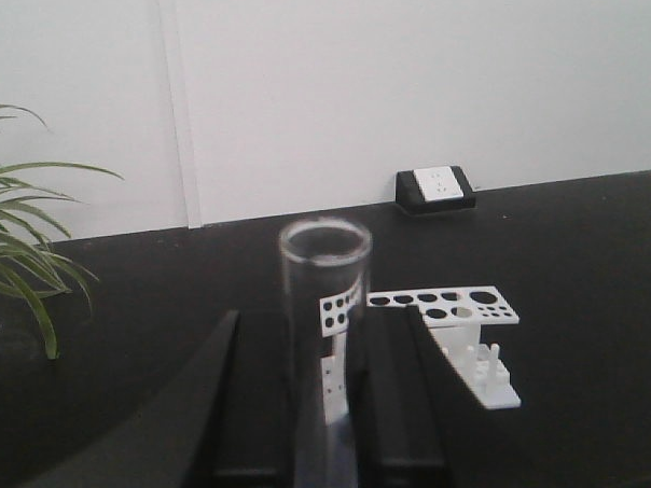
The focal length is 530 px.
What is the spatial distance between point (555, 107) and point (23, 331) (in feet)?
3.653

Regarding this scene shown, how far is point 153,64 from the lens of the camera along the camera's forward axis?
91.6 cm

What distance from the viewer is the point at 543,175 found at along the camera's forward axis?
4.104ft

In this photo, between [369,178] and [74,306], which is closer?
[74,306]

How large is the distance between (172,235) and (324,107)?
15.22 inches

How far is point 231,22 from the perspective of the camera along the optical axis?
923 mm

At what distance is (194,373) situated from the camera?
9.3 centimetres

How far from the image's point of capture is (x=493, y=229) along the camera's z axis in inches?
40.11

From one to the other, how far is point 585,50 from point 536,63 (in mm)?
122

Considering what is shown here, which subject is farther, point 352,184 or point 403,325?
point 352,184

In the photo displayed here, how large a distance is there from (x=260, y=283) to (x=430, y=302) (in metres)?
0.311

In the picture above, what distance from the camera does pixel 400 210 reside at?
1.111 metres

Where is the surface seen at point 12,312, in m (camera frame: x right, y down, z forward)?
(-0.453, 0.099, 0.777)

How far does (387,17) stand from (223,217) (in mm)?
503

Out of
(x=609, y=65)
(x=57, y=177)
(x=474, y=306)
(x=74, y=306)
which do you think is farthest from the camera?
(x=609, y=65)

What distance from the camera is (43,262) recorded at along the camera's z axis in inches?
25.28

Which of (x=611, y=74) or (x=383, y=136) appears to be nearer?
(x=383, y=136)

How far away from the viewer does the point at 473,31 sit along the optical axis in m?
1.056

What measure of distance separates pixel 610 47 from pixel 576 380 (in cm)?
86.0

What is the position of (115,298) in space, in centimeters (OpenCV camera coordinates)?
(-31.5, 8.2, 80.5)

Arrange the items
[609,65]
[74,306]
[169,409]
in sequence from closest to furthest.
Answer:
[169,409] < [74,306] < [609,65]

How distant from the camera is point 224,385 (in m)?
0.093

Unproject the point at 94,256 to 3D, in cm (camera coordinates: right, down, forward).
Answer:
(-40.7, 2.2, 93.7)
